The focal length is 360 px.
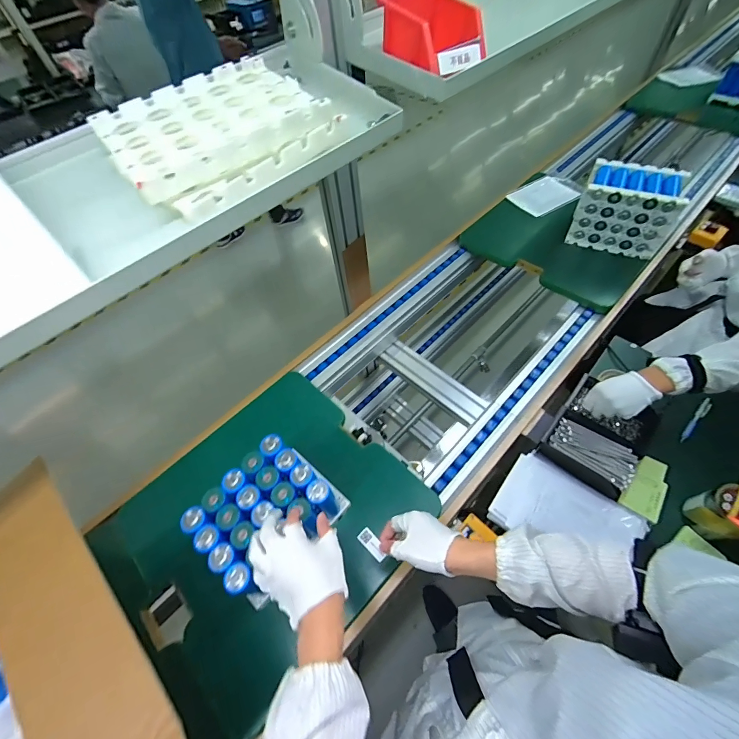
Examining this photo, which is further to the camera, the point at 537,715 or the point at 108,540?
the point at 108,540

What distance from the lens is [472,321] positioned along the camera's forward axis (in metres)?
1.690

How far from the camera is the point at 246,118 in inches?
17.48

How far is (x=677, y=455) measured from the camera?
811 mm

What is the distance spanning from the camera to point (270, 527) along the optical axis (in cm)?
48.6

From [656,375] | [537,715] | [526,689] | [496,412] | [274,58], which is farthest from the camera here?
[496,412]

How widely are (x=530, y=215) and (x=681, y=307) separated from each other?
1.937 feet

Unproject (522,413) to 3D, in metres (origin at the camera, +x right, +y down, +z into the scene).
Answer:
(0.360, 0.103, 0.850)

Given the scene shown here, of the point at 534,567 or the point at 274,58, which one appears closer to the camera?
the point at 534,567

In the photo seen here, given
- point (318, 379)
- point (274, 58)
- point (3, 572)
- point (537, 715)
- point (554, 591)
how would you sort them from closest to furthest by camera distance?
point (537, 715)
point (554, 591)
point (3, 572)
point (274, 58)
point (318, 379)

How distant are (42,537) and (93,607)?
0.449ft

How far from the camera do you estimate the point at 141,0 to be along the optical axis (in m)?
1.626

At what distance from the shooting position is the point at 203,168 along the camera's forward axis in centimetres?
38.2

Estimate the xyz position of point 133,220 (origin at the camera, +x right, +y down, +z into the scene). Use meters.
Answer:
(-0.267, -0.169, 0.409)

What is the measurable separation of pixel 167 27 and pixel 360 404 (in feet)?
6.749

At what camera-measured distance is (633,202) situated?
100.0 cm

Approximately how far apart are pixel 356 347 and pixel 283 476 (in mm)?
491

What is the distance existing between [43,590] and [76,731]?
0.534 ft

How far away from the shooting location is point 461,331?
1634 millimetres

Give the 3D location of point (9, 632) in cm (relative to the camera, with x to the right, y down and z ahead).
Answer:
(-44.7, 32.6, 44.6)

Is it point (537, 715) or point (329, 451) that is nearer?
point (537, 715)

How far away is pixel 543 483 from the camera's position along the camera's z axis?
75.5 cm

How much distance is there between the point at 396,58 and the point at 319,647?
0.817 metres
